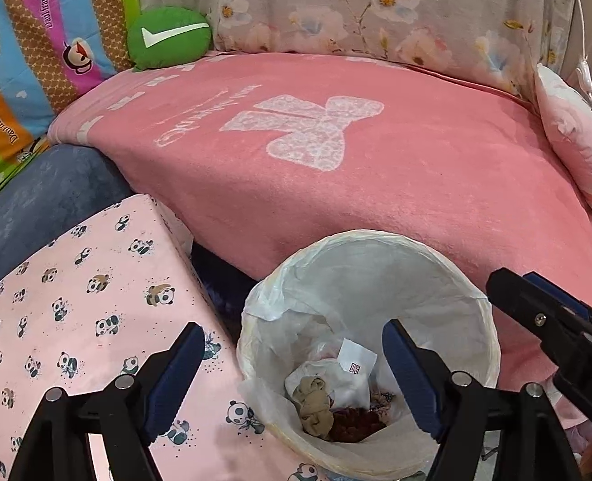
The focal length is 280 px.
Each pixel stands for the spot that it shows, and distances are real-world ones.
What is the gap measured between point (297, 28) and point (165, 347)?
3.167ft

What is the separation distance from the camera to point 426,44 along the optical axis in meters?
0.594

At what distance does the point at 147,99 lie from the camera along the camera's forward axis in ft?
1.875

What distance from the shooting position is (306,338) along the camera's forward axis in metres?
0.385

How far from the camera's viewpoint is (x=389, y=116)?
438mm

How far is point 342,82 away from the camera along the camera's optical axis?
0.556m

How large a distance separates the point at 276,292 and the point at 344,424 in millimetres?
228

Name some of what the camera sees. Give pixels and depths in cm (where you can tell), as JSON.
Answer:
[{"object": "pink blanket", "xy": [379, 189], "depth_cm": 31.2}, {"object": "round white-lined trash bin", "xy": [460, 316], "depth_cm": 26.0}, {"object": "flowery cloth", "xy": [379, 3]}, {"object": "panda cloth", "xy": [75, 316], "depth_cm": 24.6}, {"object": "round green cushion", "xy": [169, 42], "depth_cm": 78.5}]

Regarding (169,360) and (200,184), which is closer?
(169,360)

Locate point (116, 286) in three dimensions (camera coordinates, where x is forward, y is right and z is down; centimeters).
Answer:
(27.6, -21.2, 5.3)

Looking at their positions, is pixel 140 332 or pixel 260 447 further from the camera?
pixel 140 332

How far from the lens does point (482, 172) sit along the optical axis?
1.111 ft

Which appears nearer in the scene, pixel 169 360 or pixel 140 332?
pixel 169 360

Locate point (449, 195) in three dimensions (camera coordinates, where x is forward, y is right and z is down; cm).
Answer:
(30.8, 19.1, -5.8)

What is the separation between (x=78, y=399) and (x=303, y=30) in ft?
3.334

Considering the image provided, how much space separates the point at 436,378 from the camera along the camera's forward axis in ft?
0.243

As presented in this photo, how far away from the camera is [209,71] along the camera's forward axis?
2.278 ft

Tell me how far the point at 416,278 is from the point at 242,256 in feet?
0.927
